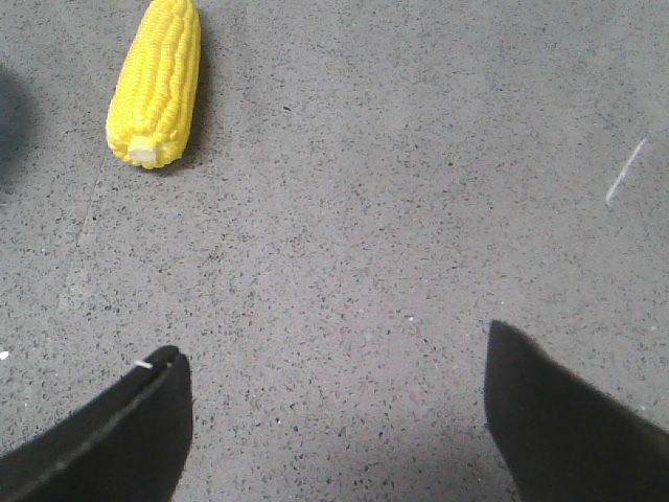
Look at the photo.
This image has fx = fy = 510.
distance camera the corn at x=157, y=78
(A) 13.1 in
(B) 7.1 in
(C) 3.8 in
A

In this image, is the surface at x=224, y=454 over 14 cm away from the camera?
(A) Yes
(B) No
A

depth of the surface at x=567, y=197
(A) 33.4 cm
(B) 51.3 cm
A

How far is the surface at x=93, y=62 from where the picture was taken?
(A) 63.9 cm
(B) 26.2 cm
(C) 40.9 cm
C

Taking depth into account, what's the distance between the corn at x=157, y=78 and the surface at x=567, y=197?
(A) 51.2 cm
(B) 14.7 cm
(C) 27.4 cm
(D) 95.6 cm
C

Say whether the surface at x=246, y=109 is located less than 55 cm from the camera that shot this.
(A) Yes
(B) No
A

